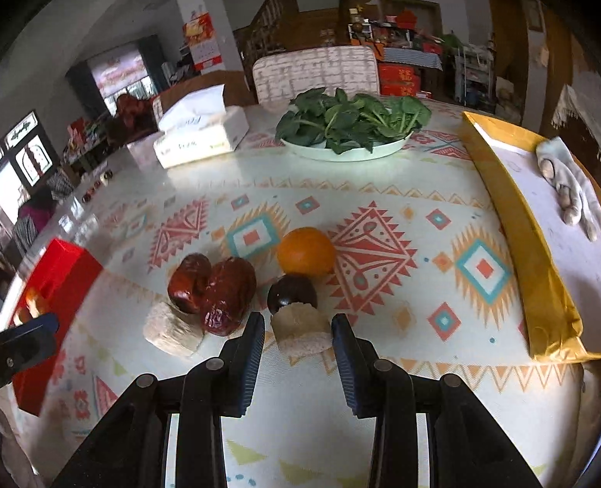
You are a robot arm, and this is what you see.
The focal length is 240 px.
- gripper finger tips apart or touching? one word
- Apart
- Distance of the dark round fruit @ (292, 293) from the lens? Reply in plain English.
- Its depth is about 124 mm.
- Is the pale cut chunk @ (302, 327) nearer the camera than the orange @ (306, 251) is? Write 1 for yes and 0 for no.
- 1
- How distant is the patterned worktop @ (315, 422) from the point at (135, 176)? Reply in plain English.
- Roughly 503 mm.
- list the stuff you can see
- An orange, wrinkled red dates, pale chunks, a dark round item, leafy greens, a tissue box, a red box and a yellow-edged tray.
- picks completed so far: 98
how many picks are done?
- 98 picks
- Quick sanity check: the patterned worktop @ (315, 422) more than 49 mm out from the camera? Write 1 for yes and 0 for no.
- 1
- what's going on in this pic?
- A black two-fingered gripper is reaching over a patterned table with fruit, pale chunks and a dish of leafy greens on it.
